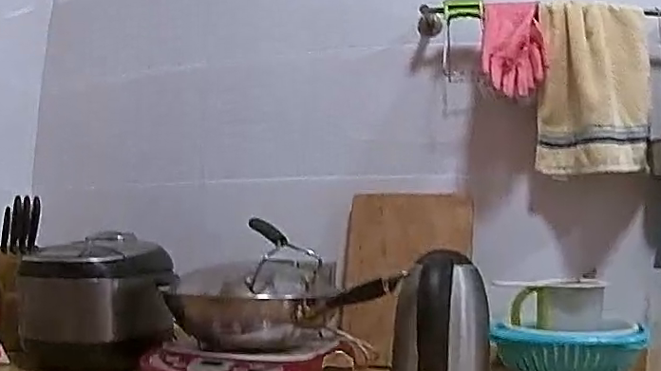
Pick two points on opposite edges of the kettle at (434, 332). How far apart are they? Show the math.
True size ~ 13.5 cm
Opposite edges: (394, 331), (487, 334)
Apparent size = sqrt((487 - 394)**2 + (334 - 331)**2) = 93 px
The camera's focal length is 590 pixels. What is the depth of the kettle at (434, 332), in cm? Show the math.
Depth = focal length * true size / apparent size = 590 * 13.5 / 93 = 85.6 cm
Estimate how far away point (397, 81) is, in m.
1.238
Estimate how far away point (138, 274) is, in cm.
101.7
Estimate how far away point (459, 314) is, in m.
0.795
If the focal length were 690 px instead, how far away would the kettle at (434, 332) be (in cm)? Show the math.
Depth = focal length * true size / apparent size = 690 * 13.5 / 93 = 100.2 cm
